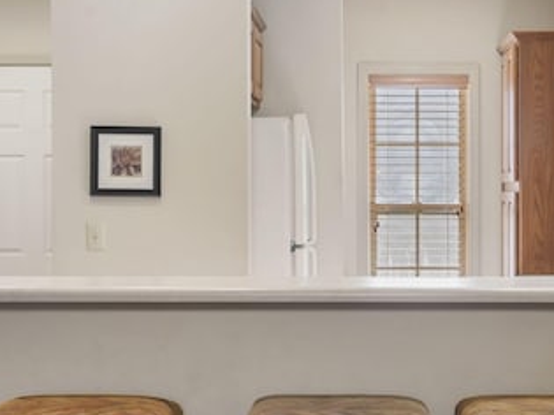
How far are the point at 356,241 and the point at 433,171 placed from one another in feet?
2.04

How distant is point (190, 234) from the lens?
3842mm

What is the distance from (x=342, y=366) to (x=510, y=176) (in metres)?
2.97

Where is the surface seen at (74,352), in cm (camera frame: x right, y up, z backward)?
(-51, -37, -254)

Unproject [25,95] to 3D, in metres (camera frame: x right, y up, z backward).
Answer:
(-1.36, 0.61, -5.45)

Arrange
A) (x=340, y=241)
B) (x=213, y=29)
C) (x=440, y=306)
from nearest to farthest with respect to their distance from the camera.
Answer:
(x=440, y=306)
(x=213, y=29)
(x=340, y=241)

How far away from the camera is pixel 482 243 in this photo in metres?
5.54

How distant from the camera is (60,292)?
2435 mm

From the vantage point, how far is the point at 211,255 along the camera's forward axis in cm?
384

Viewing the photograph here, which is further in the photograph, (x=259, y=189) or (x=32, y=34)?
(x=32, y=34)

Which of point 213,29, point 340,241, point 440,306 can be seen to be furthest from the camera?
point 340,241

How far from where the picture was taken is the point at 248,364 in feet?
8.20

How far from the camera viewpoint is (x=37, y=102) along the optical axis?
5.44m

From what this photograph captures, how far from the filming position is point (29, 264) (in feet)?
17.8

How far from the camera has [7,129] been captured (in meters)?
5.47

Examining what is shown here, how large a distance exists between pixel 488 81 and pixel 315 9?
1249 millimetres

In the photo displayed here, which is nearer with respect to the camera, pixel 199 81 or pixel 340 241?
pixel 199 81

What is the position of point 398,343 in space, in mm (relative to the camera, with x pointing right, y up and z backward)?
(309, -347, -2466)

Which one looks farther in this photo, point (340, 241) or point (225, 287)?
point (340, 241)

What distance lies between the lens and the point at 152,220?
385 cm

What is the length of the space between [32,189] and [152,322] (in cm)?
311

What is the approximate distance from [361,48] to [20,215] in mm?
2100

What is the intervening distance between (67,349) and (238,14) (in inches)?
67.6
